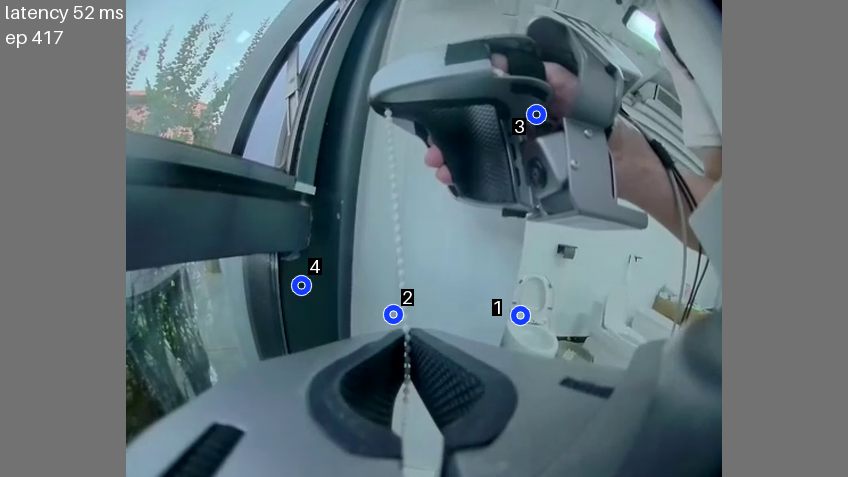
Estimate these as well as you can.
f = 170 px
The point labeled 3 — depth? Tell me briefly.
The camera is 8.6 centimetres from the point labeled 3.
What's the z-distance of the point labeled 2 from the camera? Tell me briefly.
I'd estimate 23.7 centimetres.
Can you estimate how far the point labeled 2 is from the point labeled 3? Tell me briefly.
They're about 26.8 centimetres apart.
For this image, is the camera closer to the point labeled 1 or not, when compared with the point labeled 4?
No.
